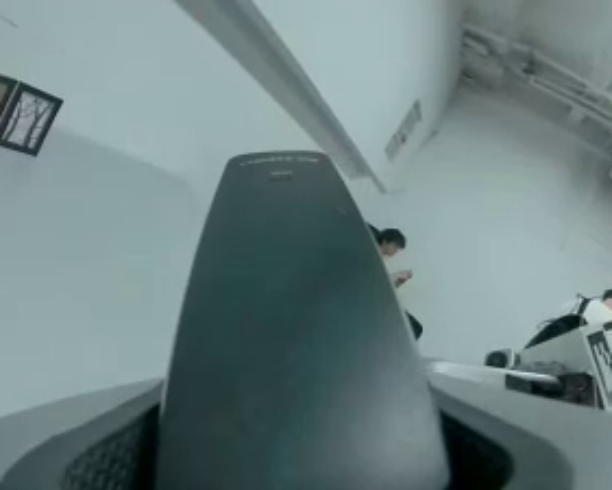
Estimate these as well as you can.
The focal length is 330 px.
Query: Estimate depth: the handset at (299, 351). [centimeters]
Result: 9.0 cm.
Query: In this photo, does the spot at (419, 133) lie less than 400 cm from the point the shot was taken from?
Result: Yes.
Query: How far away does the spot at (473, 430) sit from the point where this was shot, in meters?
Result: 0.070 m.
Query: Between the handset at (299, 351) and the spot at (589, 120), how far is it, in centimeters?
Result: 365.5 cm.
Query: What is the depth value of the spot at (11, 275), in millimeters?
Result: 319 mm.
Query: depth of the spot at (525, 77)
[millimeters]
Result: 2302 mm.
